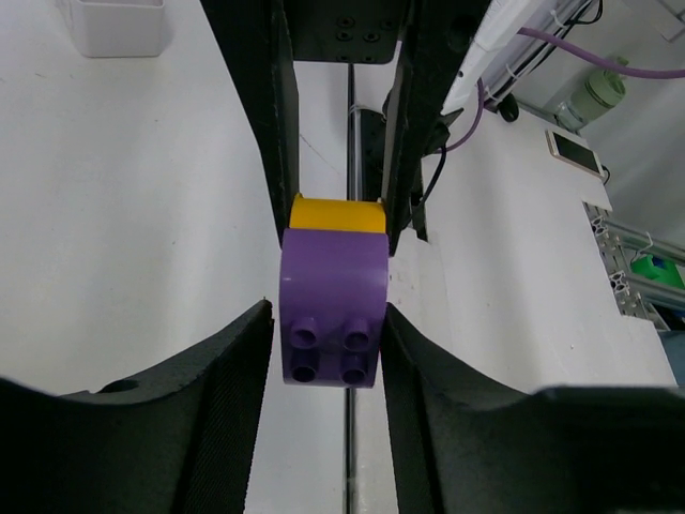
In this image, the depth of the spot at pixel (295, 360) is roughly 13.2 cm.
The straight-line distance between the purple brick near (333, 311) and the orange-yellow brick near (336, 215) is 3.3 cm.
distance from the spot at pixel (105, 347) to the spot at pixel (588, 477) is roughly 40.0 cm
